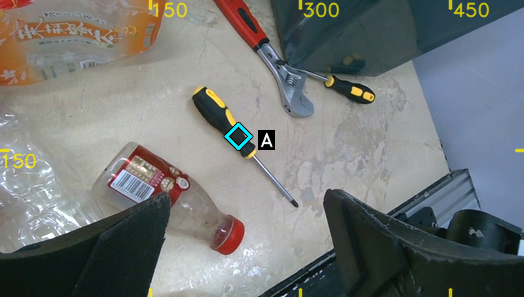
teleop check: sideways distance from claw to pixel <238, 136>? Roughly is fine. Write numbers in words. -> left: twenty-six millimetres
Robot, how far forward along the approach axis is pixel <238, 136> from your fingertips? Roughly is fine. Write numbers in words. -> one hundred forty-seven millimetres
